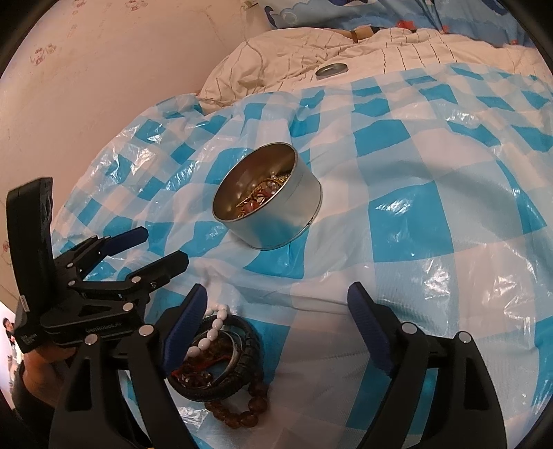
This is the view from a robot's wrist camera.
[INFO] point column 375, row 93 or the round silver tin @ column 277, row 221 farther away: Point column 375, row 93
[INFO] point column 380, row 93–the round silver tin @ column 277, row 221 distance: 30.5 centimeters
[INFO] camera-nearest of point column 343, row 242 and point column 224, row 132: Point column 343, row 242
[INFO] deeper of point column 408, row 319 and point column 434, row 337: Point column 408, row 319
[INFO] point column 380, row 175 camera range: 15.5 centimeters
